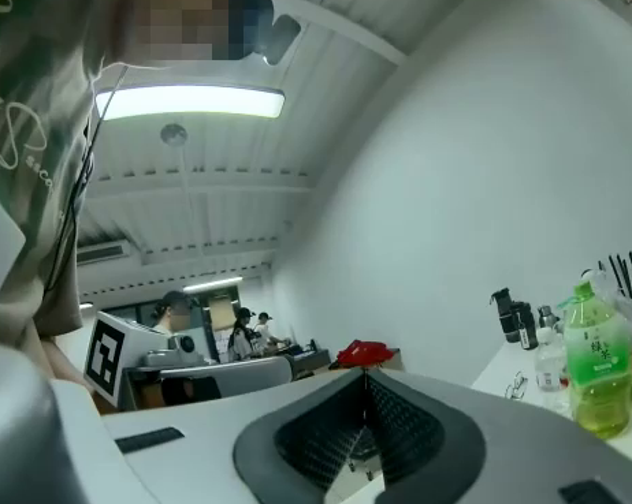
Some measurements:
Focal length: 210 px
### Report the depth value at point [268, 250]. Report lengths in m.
4.158 metres or so.

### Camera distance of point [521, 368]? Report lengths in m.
Around 0.409 metres.

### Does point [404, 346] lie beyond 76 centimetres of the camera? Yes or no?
Yes

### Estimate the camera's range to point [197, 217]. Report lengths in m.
It's 2.897 metres away.

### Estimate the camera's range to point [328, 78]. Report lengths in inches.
Estimated at 57.8 inches.

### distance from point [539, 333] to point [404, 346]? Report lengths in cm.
Around 140.1 centimetres.

